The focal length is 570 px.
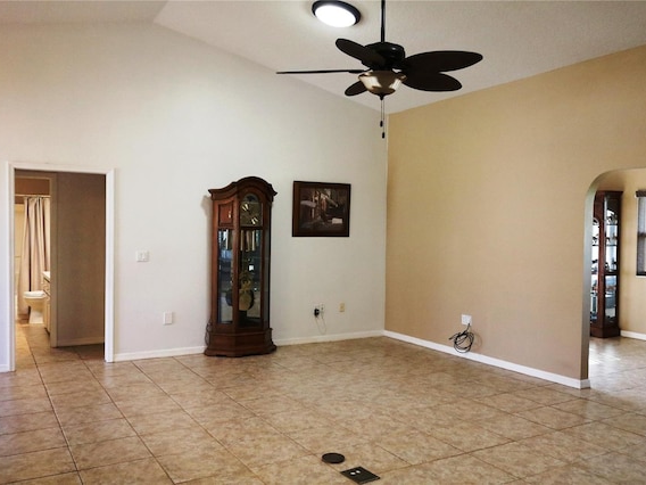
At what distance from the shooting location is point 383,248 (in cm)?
766

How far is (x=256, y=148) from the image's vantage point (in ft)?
22.1

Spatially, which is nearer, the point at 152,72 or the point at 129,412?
the point at 129,412

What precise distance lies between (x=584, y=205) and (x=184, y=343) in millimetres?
4398

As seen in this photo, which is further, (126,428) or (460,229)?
(460,229)

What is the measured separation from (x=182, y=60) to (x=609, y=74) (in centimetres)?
432

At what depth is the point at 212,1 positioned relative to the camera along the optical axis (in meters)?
5.29

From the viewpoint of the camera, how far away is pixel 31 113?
556cm

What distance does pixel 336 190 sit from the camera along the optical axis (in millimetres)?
7232

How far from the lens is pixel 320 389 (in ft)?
16.8

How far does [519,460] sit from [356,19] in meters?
3.75

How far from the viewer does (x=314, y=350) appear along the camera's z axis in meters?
6.73

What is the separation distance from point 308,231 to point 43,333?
12.4ft

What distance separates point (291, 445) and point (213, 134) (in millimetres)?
3860

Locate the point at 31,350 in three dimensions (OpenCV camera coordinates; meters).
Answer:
(-3.33, 1.23, 6.54)

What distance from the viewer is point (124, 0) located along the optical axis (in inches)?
207

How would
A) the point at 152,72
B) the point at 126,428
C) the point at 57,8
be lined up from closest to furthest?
the point at 126,428, the point at 57,8, the point at 152,72

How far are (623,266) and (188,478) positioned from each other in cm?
703

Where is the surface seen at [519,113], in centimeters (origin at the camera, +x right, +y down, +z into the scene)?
(202, -133, 578)

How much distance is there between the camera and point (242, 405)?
4.62m

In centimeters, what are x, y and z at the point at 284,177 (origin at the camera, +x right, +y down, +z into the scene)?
(-46, -80, 693)

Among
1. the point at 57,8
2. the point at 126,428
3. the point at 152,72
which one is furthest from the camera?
the point at 152,72

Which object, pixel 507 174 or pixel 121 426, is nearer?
pixel 121 426
